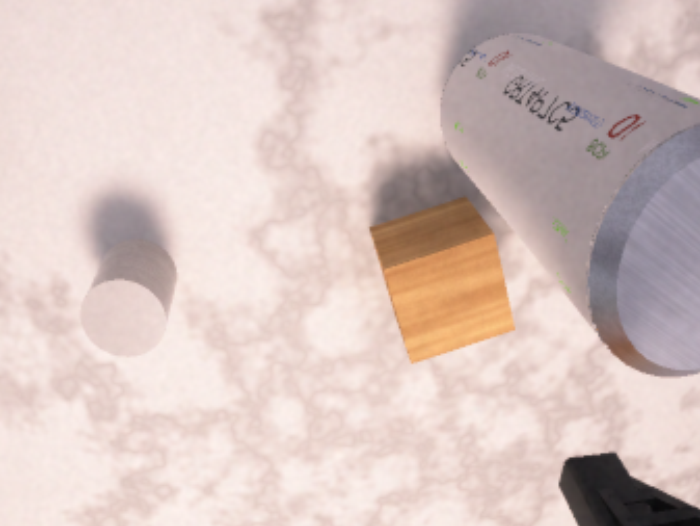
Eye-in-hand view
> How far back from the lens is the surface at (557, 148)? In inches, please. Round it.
Approximately 6 inches
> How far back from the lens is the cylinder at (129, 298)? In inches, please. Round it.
Approximately 9 inches
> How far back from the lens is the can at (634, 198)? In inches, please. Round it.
Approximately 5 inches
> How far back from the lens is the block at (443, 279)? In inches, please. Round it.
Approximately 9 inches
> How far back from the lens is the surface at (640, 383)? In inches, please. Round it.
Approximately 12 inches
